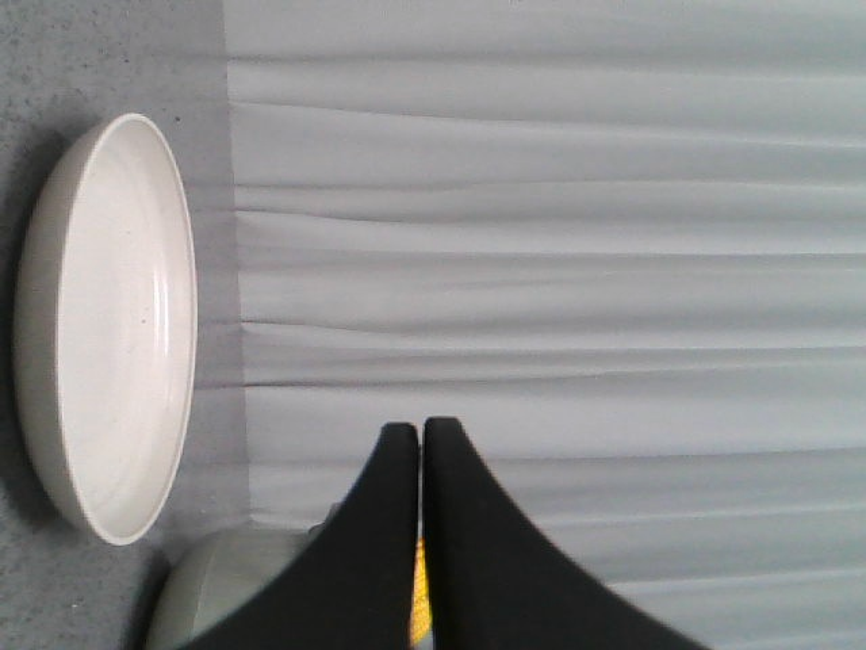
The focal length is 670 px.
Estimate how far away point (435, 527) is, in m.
0.090
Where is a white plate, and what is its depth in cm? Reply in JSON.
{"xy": [103, 352], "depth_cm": 35.2}
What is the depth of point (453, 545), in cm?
7.8
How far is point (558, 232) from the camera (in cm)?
77.4
